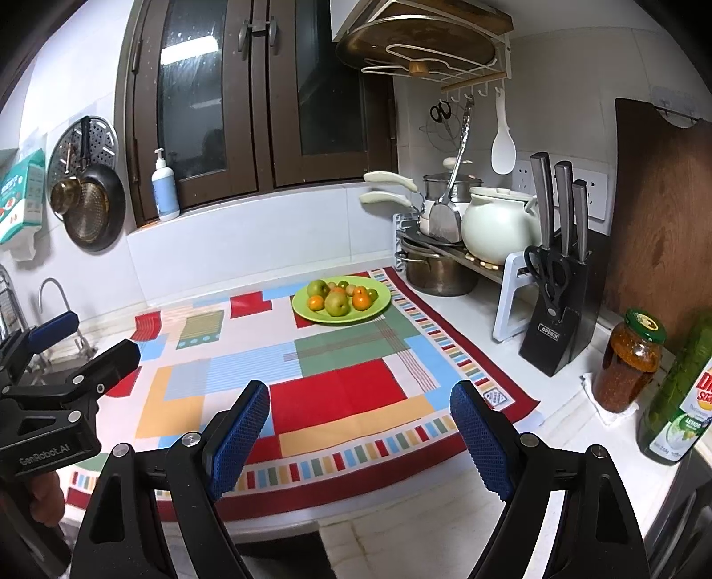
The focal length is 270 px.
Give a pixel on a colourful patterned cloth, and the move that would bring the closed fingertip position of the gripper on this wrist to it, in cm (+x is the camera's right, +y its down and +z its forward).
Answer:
(337, 392), offset (-3.4, 9.0, 25.5)

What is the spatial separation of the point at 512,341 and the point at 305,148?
0.67 meters

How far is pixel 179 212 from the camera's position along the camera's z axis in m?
0.57

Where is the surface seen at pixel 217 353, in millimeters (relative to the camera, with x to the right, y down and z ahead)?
(-278, 92, 476)

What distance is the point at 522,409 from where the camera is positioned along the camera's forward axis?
318mm

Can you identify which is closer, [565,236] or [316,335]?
[565,236]

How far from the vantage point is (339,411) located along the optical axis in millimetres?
353

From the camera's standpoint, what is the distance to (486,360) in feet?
1.39

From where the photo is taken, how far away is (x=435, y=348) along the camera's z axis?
1.518ft

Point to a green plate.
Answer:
(378, 307)

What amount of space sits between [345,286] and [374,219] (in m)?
0.21

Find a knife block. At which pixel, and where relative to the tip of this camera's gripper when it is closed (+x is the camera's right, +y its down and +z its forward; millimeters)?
[552, 329], offset (301, 1, 223)

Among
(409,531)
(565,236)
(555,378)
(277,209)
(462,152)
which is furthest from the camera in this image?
(277,209)

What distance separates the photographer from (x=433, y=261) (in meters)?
0.59

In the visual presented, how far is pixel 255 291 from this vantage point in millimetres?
663

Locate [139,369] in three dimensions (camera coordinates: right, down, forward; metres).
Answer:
(-0.461, 0.133, 0.422)

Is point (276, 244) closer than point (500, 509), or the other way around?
point (500, 509)

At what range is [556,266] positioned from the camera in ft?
0.93

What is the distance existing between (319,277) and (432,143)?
478 mm

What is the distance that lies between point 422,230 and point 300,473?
55.2 cm
